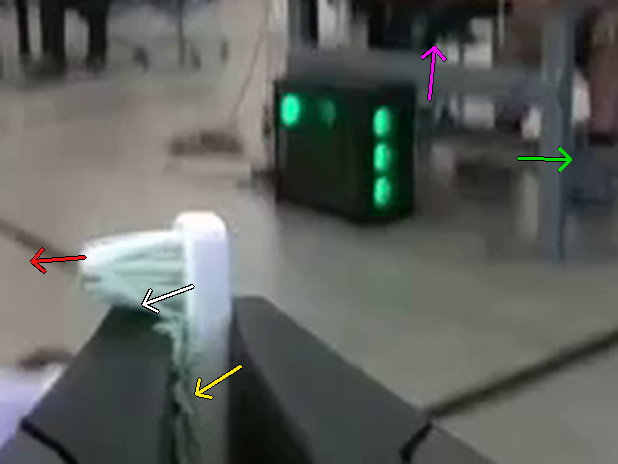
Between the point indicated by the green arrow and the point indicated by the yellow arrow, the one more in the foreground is the point indicated by the yellow arrow.
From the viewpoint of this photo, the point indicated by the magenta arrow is 3.64 meters away.
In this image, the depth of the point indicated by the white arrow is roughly 0.10 meters.
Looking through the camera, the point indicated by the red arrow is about 3.04 meters away.
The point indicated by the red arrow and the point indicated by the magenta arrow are 1.60 meters apart.
